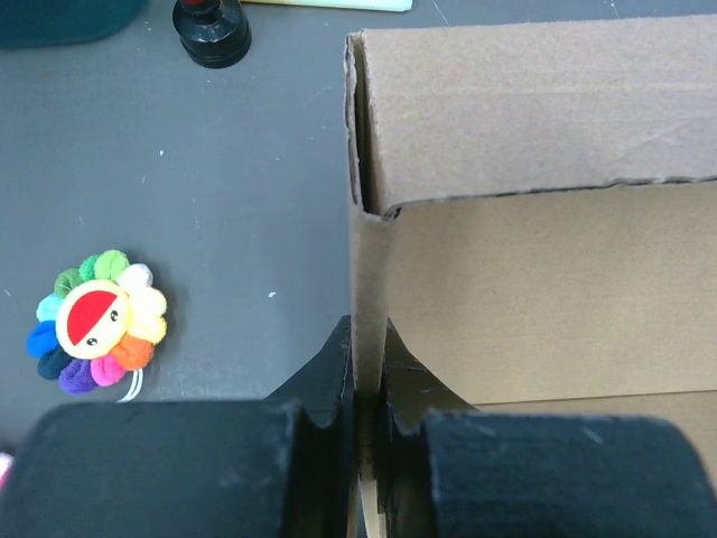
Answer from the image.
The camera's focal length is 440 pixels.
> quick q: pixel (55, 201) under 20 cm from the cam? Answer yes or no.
No
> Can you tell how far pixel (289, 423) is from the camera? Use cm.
3.4 cm
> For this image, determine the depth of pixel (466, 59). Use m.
0.081 m
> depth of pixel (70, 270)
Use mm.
228 mm
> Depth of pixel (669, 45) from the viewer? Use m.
0.082 m
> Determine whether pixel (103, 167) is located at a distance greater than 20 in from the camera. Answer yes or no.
No
